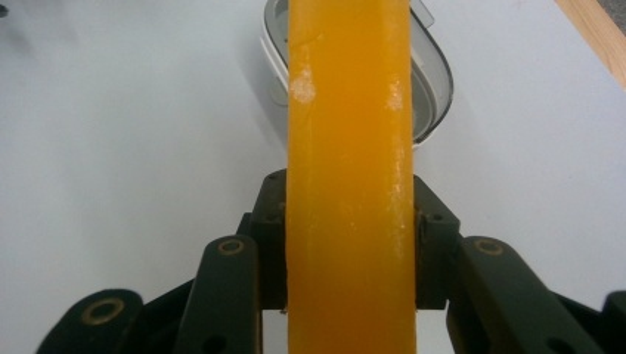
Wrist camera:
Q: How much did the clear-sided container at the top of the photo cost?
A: I can't tell its price from the photo.
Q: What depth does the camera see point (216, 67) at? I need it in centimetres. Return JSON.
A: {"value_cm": 24}
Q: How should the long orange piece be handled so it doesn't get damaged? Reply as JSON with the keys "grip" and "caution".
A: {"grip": "hold it evenly from both sides", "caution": "use gentle pressure, since its surface already looks scuffed and what it's made of isn't certain"}
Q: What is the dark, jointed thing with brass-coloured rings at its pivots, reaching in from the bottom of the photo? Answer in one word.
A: Gripper
